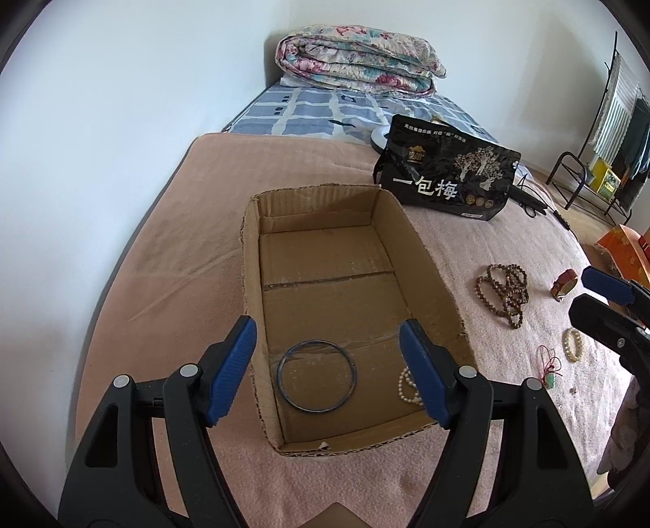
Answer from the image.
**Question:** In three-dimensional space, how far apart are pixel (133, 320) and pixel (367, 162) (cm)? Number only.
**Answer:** 46.8

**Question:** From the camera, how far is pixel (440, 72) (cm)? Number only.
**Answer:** 80.6

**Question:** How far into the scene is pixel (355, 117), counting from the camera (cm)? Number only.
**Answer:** 65.2

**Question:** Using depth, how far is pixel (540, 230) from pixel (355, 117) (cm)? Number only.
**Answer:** 58.1

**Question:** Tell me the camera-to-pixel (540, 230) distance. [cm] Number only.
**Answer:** 40.7

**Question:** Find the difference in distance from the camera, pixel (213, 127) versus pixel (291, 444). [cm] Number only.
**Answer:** 37.2

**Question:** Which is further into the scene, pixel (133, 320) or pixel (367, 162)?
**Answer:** pixel (367, 162)

